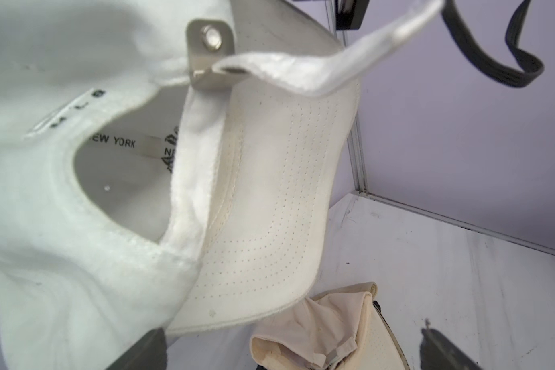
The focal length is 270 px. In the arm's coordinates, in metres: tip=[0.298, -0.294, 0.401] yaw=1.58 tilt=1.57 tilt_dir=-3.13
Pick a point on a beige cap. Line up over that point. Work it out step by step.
Beige cap: at (334, 355)
Spot straight below the gripper: below the picture
Gap right in the picture ≈ -0.014 m
Gap up in the picture ≈ 0.192 m
Picture right, in the arm's axes = (cos(yaw), sin(yaw)) = (cos(1.58), sin(1.58)) = (-0.009, 1.000)
Picture up, in the arm's axes = (-sin(yaw), cos(yaw)) = (-1.000, -0.009)
Move = gap right × picture right + gap up × picture up = -0.014 × (-0.009, 1.000) + 0.192 × (-1.000, -0.009) = (-0.192, -0.016) m
Target = tip + move = (0.298, -0.294) + (-0.192, -0.016) = (0.106, -0.310) m
Distance to move = √((-0.192)² + (-0.016)²) = 0.193 m
Already lined up (within 0.02 m)? 0.193 ≥ 0.02, so no
